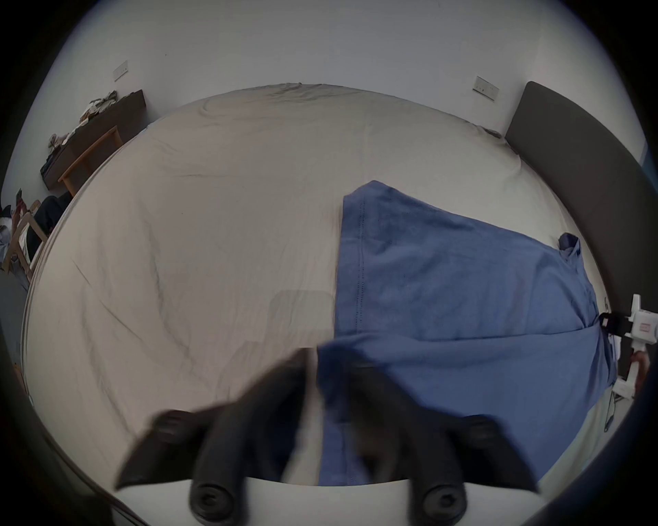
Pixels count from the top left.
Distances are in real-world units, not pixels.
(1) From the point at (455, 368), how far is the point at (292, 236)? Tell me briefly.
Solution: My estimate is 17.7 cm.
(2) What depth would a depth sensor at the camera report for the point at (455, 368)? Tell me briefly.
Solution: The depth is 11.8 cm.
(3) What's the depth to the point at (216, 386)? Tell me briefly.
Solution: Roughly 10.0 cm.
